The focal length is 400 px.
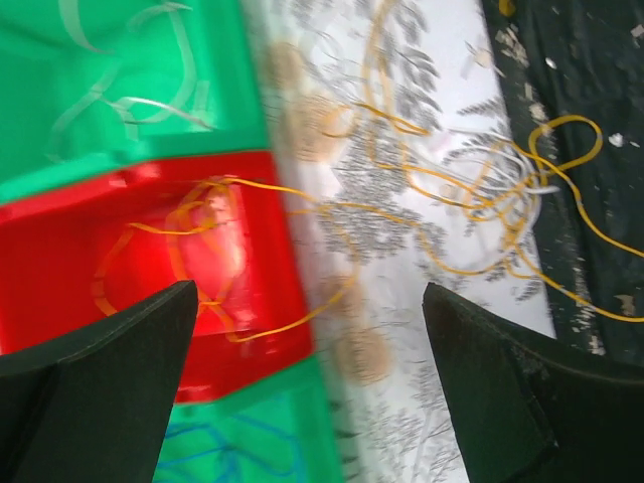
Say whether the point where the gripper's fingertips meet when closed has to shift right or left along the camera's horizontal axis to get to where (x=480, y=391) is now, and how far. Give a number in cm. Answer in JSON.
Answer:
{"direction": "right", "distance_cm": 4.3}

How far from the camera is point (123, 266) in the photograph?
29.1cm

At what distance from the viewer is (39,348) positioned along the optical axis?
0.084 metres

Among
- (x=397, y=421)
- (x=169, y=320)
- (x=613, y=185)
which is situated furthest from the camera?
(x=397, y=421)

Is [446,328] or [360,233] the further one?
[360,233]

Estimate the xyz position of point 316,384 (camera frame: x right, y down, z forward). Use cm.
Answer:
(0.1, 8.1, 22.9)

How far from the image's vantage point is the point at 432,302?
0.451 ft

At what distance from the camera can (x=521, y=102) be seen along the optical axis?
0.213m

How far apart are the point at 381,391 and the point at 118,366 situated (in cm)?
19.8

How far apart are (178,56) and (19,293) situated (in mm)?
179

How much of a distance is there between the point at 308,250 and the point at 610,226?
0.553 ft

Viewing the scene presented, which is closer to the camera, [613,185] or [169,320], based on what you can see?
[169,320]

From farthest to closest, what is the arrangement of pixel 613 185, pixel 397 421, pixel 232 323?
pixel 232 323, pixel 397 421, pixel 613 185

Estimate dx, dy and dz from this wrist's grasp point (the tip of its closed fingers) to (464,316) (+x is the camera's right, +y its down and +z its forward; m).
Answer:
(0.043, 0.002, -0.040)

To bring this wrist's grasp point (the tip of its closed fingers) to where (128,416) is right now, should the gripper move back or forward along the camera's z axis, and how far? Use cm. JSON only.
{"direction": "back", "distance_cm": 5.5}

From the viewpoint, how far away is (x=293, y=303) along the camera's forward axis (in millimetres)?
225

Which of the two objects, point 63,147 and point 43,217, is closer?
point 43,217

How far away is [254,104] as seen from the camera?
214 millimetres

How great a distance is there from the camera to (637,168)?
0.662ft

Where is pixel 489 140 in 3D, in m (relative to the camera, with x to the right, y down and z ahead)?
(0.096, -0.058, 0.215)

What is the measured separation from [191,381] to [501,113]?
217 mm

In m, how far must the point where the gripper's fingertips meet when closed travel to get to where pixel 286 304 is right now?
0.076

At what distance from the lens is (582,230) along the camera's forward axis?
0.699 feet

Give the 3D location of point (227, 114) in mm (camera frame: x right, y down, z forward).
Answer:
(-45, -69, 207)

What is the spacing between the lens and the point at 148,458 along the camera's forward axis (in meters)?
0.106

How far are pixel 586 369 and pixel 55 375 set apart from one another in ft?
0.308

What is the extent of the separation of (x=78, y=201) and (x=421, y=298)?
0.197 meters
